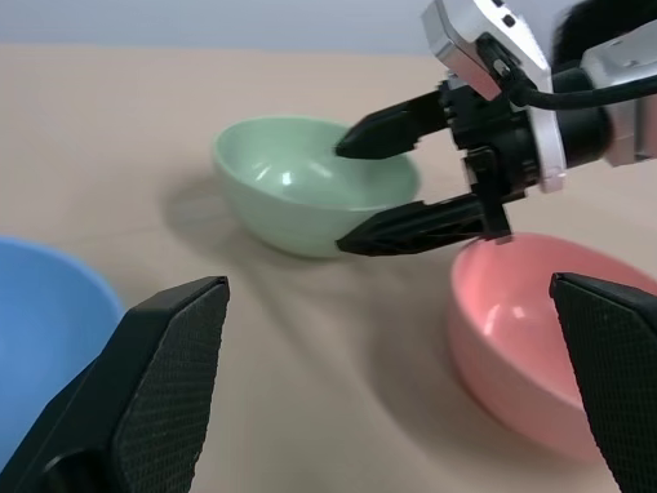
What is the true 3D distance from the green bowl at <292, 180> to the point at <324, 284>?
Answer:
4.0 in
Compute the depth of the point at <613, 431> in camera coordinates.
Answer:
3.1 in
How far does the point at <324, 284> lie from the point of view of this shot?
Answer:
12.1 in
